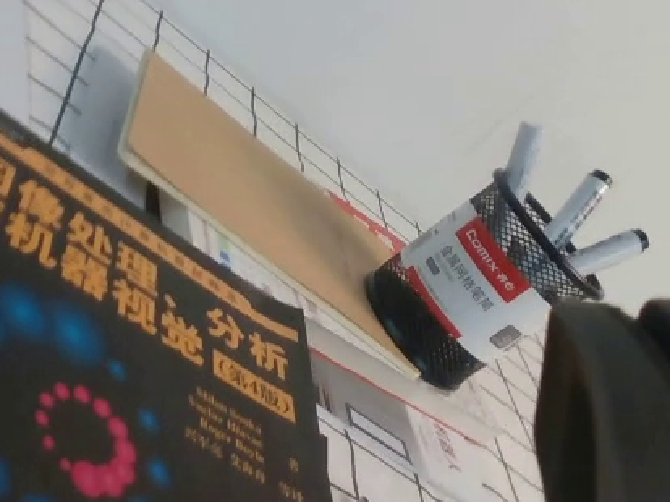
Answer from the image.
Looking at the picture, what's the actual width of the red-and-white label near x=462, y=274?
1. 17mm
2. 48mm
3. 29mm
2. 48mm
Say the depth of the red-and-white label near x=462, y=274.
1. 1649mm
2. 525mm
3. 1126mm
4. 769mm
2. 525mm
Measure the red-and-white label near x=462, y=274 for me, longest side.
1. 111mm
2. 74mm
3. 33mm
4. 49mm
2. 74mm
